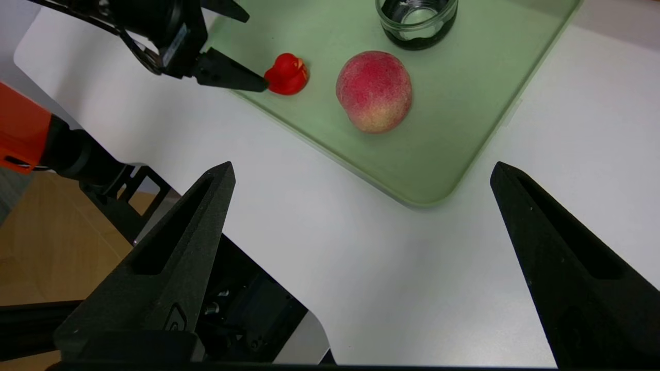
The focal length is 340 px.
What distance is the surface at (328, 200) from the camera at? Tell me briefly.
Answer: Measured from the camera, the surface at (328, 200) is 35.4 centimetres away.
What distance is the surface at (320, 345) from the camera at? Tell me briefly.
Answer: Measured from the camera, the surface at (320, 345) is 42.7 centimetres away.
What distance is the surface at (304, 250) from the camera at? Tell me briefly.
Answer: Measured from the camera, the surface at (304, 250) is 35.0 centimetres away.
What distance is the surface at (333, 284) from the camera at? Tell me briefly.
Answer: Measured from the camera, the surface at (333, 284) is 33.2 centimetres away.
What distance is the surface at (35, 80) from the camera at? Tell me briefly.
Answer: Measured from the camera, the surface at (35, 80) is 57.6 centimetres away.
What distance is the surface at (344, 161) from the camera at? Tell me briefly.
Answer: Measured from the camera, the surface at (344, 161) is 34.8 centimetres away.
